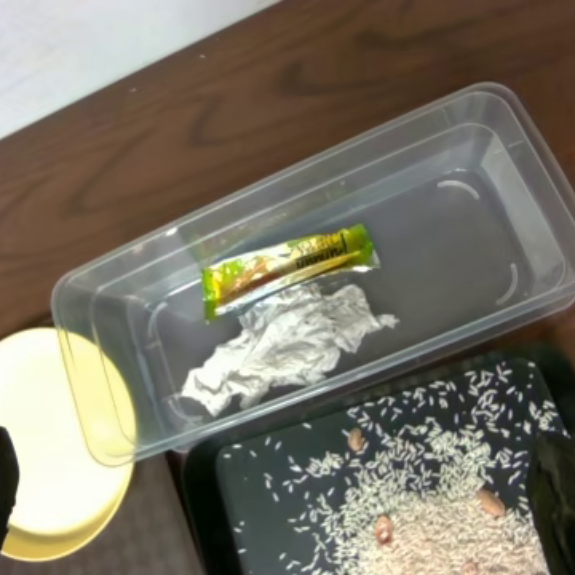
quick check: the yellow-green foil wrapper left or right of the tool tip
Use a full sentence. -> Relative to the gripper, the yellow-green foil wrapper is on the left.
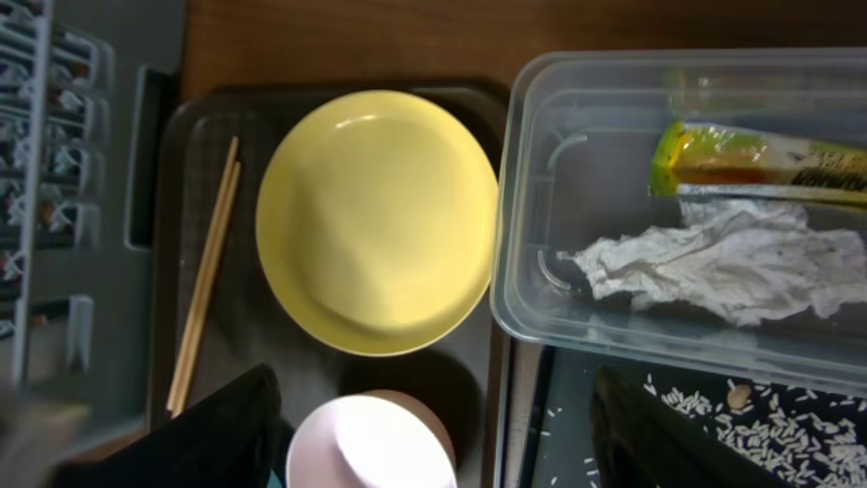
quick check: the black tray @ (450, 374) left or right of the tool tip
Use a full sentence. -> Relative to the gripper, the black tray @ (450, 374) is on the right.
